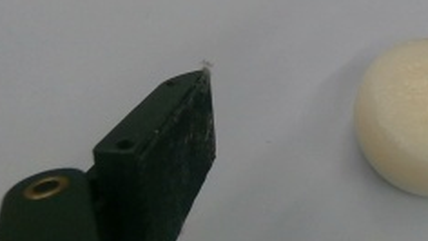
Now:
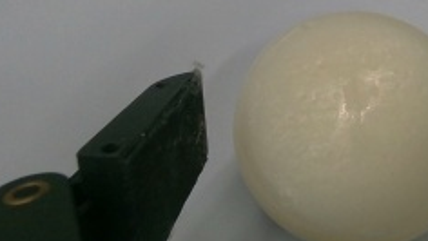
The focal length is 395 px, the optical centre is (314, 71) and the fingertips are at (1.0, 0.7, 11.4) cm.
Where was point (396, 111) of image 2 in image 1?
out of view
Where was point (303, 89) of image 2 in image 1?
[408, 80]
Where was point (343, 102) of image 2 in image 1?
out of view
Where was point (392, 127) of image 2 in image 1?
out of view
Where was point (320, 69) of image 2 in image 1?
[417, 69]
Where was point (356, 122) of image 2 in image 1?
out of view
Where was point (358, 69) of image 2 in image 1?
out of view
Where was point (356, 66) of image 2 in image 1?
out of view
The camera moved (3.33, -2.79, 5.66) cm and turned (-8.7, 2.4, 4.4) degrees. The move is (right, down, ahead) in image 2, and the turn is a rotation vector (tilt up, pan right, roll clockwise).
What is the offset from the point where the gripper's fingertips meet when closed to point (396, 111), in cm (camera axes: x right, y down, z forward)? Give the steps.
Match in image 1: out of view, so can't triangulate
Estimated depth ≈ 10.1 cm
Right of the camera = (x - centre x) · depth / focal length = (396 - 314) · 10.1 / 395 = 2.1 cm
Down from the camera = (y - centre y) · depth / focal length = (111 - 71) · 10.1 / 395 = 1.0 cm
Offset = (right, down, depth) - fingertips = (2.1, 1.0, 10.1) - (1.0, 0.7, 11.4) = (1.1, 0.3, -1.3) cm
If I closed now, would that point be between the fingertips? yes
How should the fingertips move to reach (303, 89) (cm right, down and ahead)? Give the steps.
Match in image 1: (408, 80)
Lens distortion: small
Without the rotation = (408, 80) rotated by (8.7, -2.4, -4.4) degrees = (390, 13)
Disparity in x = 390 - 303 = 87 px
Pixels from centre = 390 - 314 = 76 px
Depth = (focal length · move right - pixels from centre · move ahead) / disparity = (395 · 3.33 - 76 · 5.66) / 87 = (1315.35 - 430.16) / 87 = 885.19 / 87 = 10.2 cm
Right of the camera = (x - centre x) · depth / focal length = (303 - 314) · 10.2 / 395 = -0.3 cm
Down from the camera = (y - centre y) · depth / focal length = (89 - 71) · 10.2 / 395 = 0.5 cm
Offset = (right, down, depth) - fingertips = (-0.3, 0.5, 10.2) - (1.0, 0.7, 11.4) = (-1.3, -0.2, -1.2) cm
If I closed now, would that point be between the fingertips? yes
